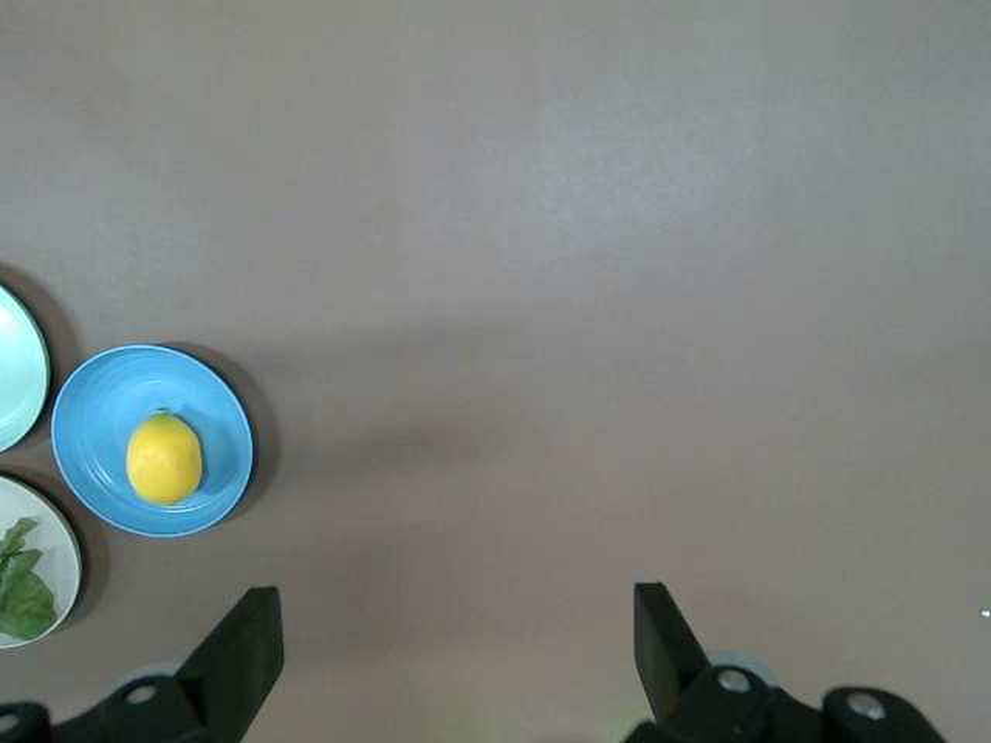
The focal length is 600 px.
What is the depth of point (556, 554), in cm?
63.1
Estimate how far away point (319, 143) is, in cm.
55.2
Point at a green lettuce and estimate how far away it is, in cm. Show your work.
Position in the image: (25, 596)
Edges: (27, 519), (27, 640)
Size in pixels = 640 - 519 = 121 px
Real size ≈ 12.8 cm
Distance from the camera = focal length * real size / size in pixels = 600 * 12.8 / 121 = 63.5 cm
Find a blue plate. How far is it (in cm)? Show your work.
Position in the image: (126, 383)
Edges: (53, 441), (251, 441)
Size in pixels = 251 - 53 = 198 px
Real size ≈ 20.2 cm
Distance from the camera = focal length * real size / size in pixels = 600 * 20.2 / 198 = 61.2 cm
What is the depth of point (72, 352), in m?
0.60
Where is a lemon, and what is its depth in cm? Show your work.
Position in the image: (163, 448)
Edges: (141, 496), (188, 425)
Size in pixels = sqrt((188 - 141)^2 + (496 - 425)^2) = 85 px
Real size ≈ 7.8 cm
Distance from the camera = focal length * real size / size in pixels = 600 * 7.8 / 85 = 55.1 cm
